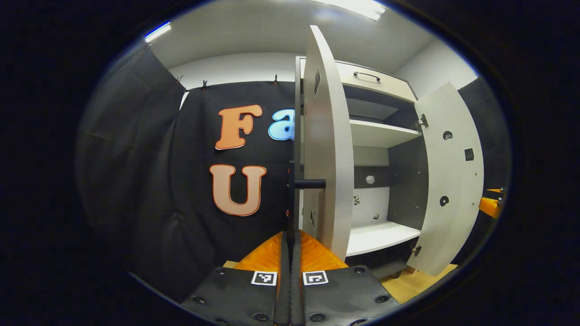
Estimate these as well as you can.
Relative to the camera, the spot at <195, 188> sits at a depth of 19 in.
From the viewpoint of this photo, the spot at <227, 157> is 19 in away.
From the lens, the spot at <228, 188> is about 19 in away.
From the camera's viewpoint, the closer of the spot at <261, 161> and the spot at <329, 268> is the spot at <329, 268>.
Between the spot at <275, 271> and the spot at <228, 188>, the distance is 18 in.
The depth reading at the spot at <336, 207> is 4 in.
